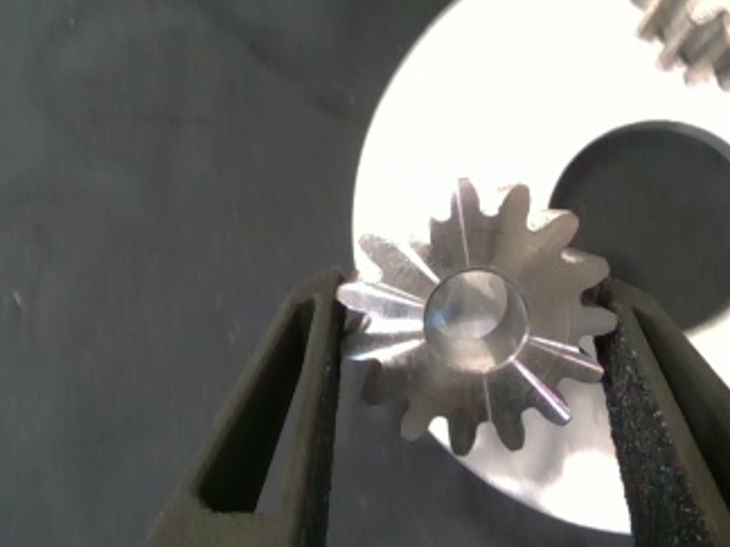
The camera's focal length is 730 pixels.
Question: Which of these is closer to the viewer: the white disc @ (431, 118) or the spot at (318, 514)? Return JSON.
Answer: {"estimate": "spot at (318, 514)"}

Question: For the log: distance between the white disc @ (431, 118) and the spot at (136, 451) in inches? Roughly is fine. Return JSON.
Answer: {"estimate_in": 4}

Question: Find the depth of the spot at (715, 1). In inches, please. Roughly is fine. Return JSON.
Answer: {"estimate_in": 5}

Question: Distance from camera to the spot at (136, 451) minus distance to the spot at (472, 347): what is it in inches? Roughly is fine. Return JSON.
Answer: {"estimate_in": 3}

Question: Give the depth of the spot at (55, 507) relative to the camera. In inches, please. Roughly is fine. Return JSON.
Answer: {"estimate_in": 7}

Question: Compute the depth of the spot at (109, 302) in camera coordinates. In inches, please. Roughly is fine. Return JSON.
Answer: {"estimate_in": 7}

Question: From where this photo was taken, how far away is the spot at (408, 476) in inches? Roughly is fine. Return JSON.
Answer: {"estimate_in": 7}

